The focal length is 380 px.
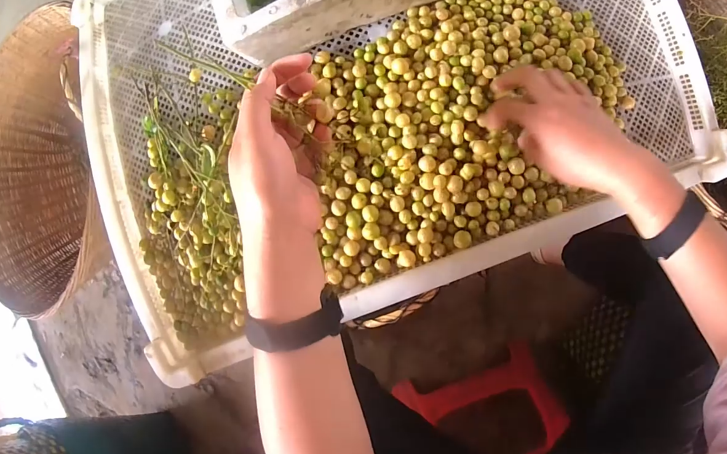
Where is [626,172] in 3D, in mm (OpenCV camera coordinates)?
(206, -48, 247)

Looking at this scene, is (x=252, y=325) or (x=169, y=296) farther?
(x=169, y=296)

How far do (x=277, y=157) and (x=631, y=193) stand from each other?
0.879ft

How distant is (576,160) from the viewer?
277mm

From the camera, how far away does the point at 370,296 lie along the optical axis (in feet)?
1.28

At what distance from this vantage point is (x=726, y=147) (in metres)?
0.31

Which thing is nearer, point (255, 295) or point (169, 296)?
point (255, 295)

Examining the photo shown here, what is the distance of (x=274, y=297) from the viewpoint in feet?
0.80

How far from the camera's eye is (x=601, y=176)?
0.26 meters

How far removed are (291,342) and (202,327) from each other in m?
0.24

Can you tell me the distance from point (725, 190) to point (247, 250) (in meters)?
0.85

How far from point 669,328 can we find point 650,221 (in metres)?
0.34

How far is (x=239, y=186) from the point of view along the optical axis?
0.24 metres

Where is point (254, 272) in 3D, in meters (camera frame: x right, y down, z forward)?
(-0.074, 0.029, 0.247)

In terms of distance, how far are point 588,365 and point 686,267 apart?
0.66 meters

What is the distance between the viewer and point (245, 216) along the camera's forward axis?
242 mm

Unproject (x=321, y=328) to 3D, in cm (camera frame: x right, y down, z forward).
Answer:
(-3.3, 7.3, 27.0)

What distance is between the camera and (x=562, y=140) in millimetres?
281

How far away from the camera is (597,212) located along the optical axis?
1.180 feet

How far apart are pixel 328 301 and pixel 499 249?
0.20m
